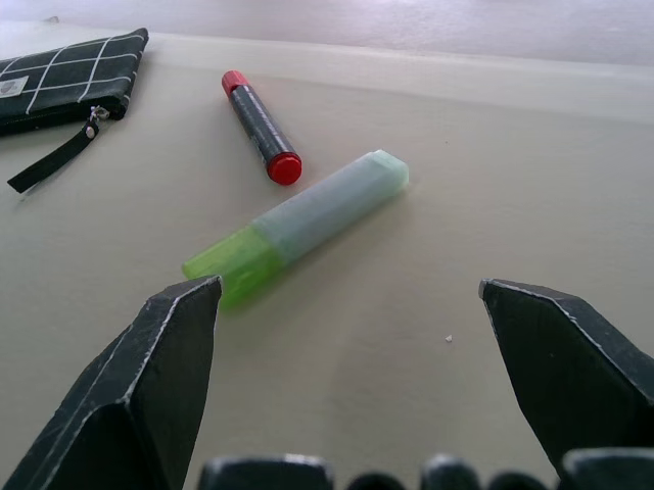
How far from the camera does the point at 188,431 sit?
0.07 meters

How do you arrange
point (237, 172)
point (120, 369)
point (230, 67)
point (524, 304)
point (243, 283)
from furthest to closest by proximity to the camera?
point (230, 67)
point (237, 172)
point (243, 283)
point (524, 304)
point (120, 369)

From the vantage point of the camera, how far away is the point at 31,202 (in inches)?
8.54

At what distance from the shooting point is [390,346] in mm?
132

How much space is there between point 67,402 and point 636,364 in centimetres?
8.4

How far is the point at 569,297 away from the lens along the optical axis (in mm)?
76

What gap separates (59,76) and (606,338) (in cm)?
36.5

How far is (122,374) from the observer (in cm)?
5.9

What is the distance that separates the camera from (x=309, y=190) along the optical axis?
175 mm

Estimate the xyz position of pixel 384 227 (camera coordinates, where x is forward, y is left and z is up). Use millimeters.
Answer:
(167, -26, 7)

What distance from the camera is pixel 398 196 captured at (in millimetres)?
177

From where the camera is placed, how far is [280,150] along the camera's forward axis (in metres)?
0.19

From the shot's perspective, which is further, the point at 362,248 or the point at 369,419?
the point at 362,248

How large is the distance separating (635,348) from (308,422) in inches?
3.43

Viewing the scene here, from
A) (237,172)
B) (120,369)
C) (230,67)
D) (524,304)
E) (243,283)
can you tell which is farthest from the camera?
(230,67)

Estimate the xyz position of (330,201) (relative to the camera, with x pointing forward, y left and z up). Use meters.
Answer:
(0.169, -0.003, 0.018)

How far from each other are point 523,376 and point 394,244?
83 millimetres

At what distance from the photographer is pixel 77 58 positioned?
31.1 cm

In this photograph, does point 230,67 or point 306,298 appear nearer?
point 306,298

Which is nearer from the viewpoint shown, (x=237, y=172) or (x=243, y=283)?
(x=243, y=283)

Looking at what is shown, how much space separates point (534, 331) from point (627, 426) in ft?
0.08

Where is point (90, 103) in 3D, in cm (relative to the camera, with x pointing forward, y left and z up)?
(26.9, 15.7, 9.5)

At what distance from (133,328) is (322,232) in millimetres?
103
